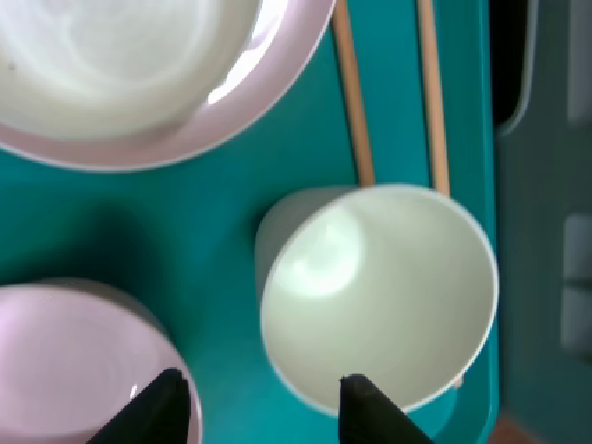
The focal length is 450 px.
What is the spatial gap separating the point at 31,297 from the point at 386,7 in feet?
0.670

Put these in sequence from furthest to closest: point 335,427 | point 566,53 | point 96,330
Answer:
point 335,427 → point 96,330 → point 566,53

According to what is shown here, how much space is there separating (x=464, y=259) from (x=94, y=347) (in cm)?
16.5

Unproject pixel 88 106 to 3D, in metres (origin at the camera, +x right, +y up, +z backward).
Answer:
(-0.084, 0.047, -0.179)

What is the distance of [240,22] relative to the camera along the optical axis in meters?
0.182

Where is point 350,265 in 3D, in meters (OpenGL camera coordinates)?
(0.026, -0.021, -0.222)

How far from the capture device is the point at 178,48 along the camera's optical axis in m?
0.186

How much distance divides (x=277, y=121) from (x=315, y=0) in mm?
52

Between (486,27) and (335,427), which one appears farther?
(335,427)

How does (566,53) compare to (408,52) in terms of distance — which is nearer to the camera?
(566,53)

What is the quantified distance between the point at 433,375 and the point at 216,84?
13.5cm

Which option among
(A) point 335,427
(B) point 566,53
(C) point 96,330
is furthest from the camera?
(A) point 335,427

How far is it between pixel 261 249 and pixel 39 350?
0.114 metres

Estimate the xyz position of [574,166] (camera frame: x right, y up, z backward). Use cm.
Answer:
(11.0, 2.2, -18.5)

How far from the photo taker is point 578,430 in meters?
0.203

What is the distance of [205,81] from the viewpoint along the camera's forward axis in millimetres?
183

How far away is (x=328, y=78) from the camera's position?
0.209 meters

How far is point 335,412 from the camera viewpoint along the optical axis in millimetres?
143

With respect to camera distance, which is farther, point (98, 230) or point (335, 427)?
point (335, 427)

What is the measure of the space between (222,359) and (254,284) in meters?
0.042

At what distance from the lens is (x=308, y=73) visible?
0.207m

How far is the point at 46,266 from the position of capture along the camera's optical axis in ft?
0.643

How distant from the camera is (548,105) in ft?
0.630
